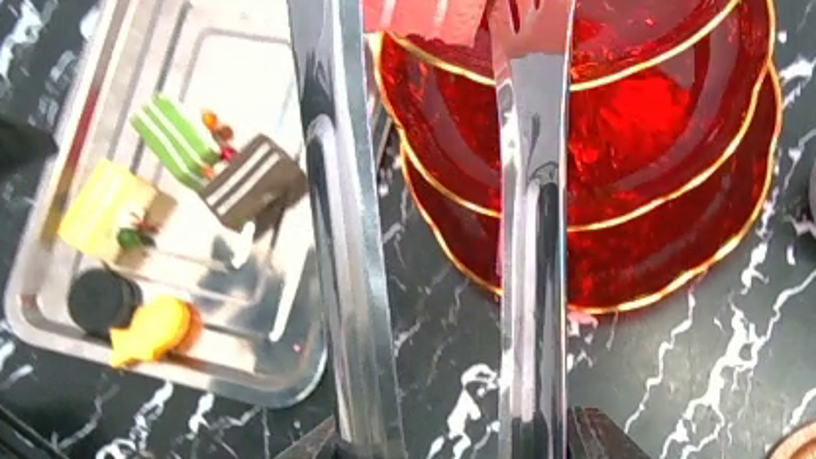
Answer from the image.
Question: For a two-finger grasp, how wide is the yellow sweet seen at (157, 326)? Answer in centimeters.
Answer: 3.5 centimeters.

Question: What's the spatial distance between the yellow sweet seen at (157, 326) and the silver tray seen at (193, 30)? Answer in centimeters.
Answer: 23.4 centimeters.

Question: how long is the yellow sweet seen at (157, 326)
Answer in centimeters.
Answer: 6.4 centimeters.

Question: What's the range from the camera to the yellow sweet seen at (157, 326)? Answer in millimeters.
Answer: 534 millimeters.

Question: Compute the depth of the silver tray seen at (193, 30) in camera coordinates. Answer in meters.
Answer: 0.588 meters.

